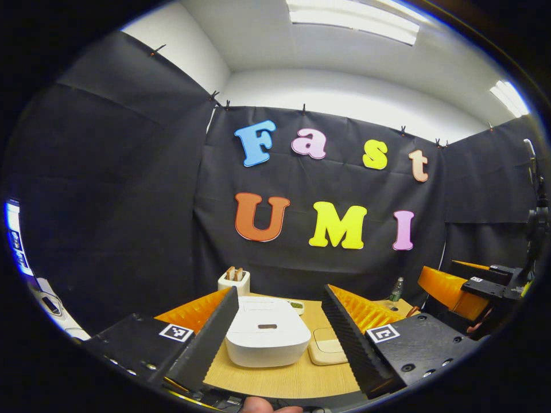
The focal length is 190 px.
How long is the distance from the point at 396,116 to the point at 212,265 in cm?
180.9

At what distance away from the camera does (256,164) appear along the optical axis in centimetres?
106.0

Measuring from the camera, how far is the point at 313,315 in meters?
0.690

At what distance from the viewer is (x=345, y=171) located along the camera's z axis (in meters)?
1.020

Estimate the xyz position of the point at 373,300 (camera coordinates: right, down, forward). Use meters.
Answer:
(0.605, 0.677, 0.885)

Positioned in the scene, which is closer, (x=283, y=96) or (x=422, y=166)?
(x=422, y=166)

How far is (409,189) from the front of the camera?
914 mm

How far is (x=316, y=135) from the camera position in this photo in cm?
105.2

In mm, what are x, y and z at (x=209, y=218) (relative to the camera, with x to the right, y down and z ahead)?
(-373, 74, 986)

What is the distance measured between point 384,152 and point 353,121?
0.320 m

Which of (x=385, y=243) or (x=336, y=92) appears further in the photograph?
(x=336, y=92)

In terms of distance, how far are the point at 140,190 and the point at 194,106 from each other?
624 mm

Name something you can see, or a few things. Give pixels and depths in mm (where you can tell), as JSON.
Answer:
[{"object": "wooden table", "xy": [288, 381]}, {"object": "white chopstick holder", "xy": [233, 281], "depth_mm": 688}, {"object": "white rice cooker", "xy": [267, 339], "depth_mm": 316}]

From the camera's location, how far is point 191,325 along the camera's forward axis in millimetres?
80

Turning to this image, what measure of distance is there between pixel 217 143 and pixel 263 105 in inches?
18.94

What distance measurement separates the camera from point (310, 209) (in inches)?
40.24

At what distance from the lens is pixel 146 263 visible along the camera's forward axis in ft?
2.184
